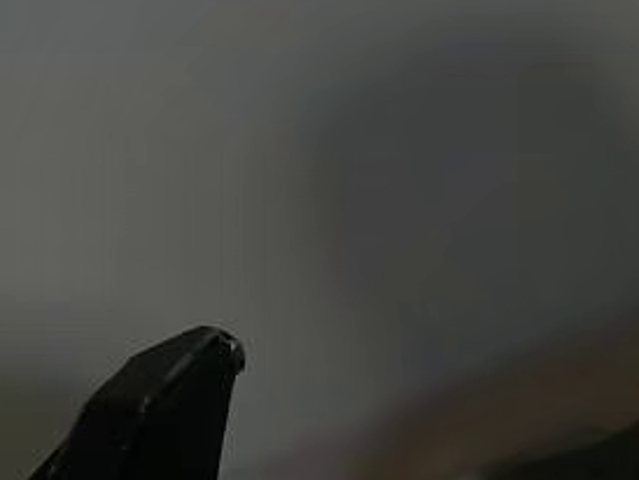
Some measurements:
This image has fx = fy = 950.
Seen from the camera, the surface at (134, 369) lies at a depth of 95 millimeters.
For the surface at (288, 201) versus the surface at (180, 471), the deeper object is the surface at (288, 201).
Relative to the camera, the surface at (525, 306) sits at a depth of 239 millimeters.
